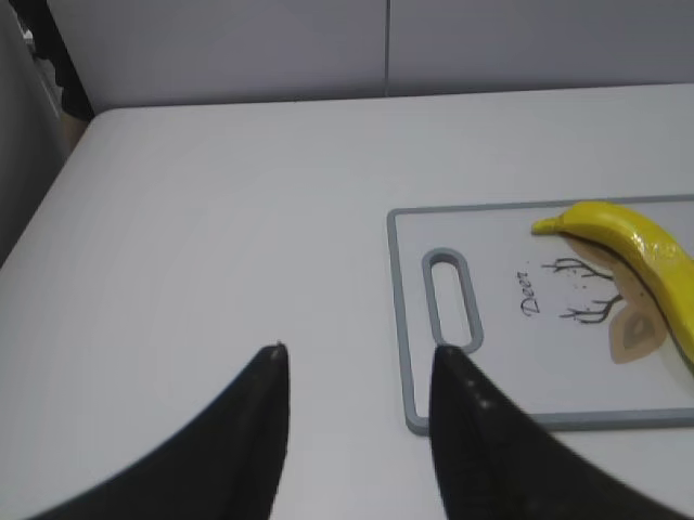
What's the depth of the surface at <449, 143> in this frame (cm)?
61.2
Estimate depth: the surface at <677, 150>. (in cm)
57.4
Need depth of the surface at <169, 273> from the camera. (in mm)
498
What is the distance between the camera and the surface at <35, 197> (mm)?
652
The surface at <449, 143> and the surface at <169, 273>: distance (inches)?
13.3
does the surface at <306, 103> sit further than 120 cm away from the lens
No.
